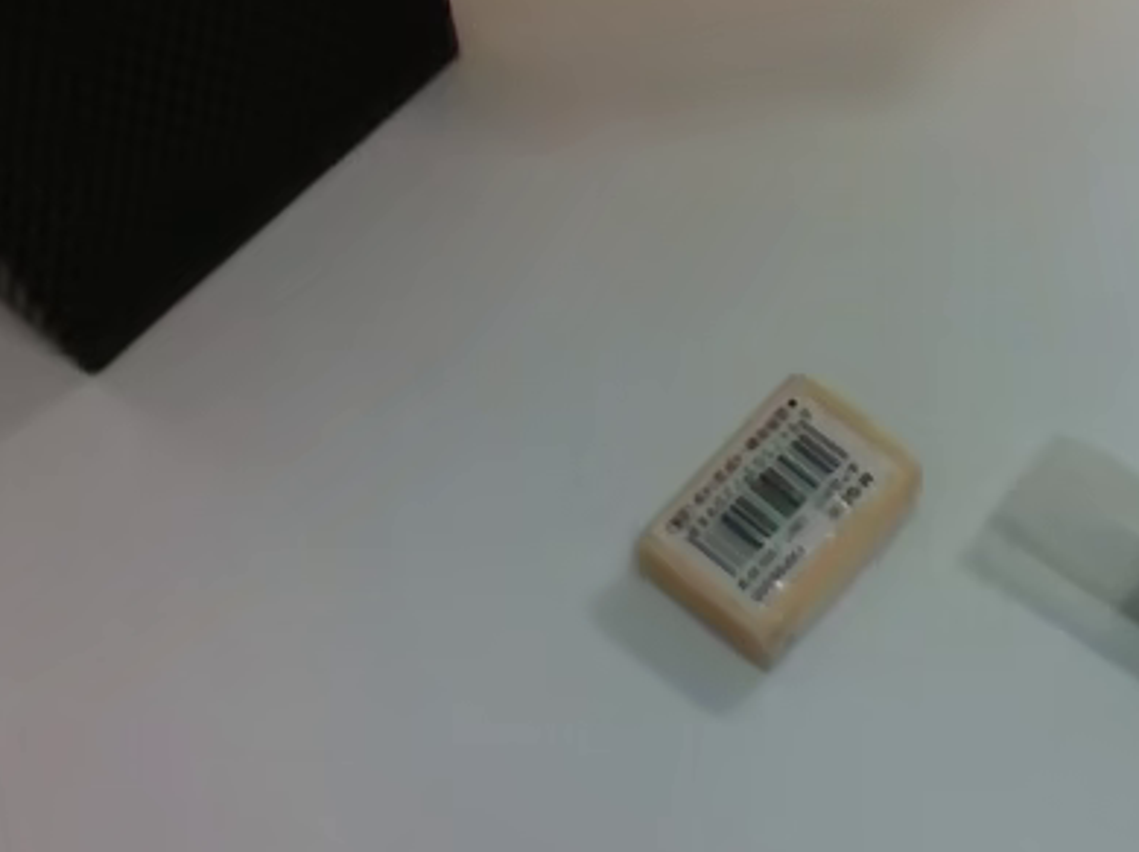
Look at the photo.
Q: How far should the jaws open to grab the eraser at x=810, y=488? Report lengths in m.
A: Around 0.024 meters
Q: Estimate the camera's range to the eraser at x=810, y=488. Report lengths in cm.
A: Around 22.7 centimeters
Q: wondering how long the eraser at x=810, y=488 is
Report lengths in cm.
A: Around 3.4 centimeters
